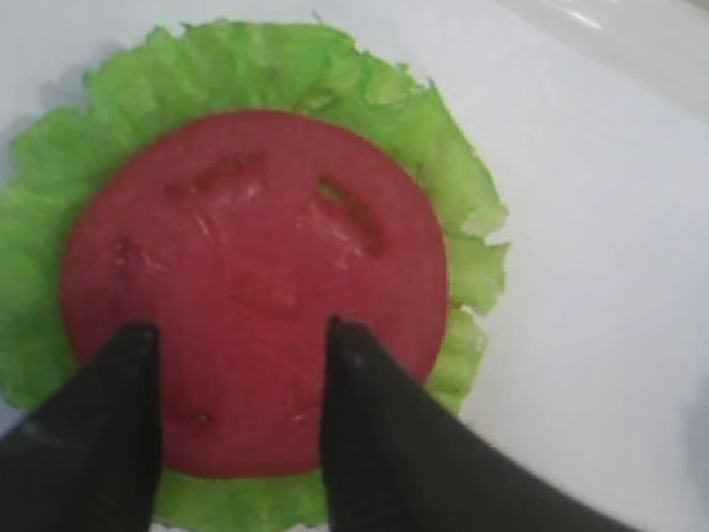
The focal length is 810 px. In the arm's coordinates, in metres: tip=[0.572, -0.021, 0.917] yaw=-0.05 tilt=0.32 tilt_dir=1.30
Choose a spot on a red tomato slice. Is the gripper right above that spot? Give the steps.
Red tomato slice: at (260, 225)
Spot straight below the gripper: (228, 327)
Gap right in the image ≈ 0.007 m
Gap up in the image ≈ 0.021 m
Image right, in the arm's axes = (cos(yaw), sin(yaw)) = (cos(-0.05), sin(-0.05)) = (0.999, -0.050)
Image up, in the arm's axes = (-sin(yaw), cos(yaw)) = (0.050, 0.999)
Move = gap right · image right + gap up · image up = 0.007 · (0.999, -0.050) + 0.021 · (0.050, 0.999) = (0.008, 0.021) m
Target = tip + move = (0.572, -0.021) + (0.008, 0.021) = (0.580, 0.000) m
Length of the move = √(0.008² + 0.021²) = 0.022 m
Lined up (within 0.02 m)? 0.022 ≥ 0.02, so no
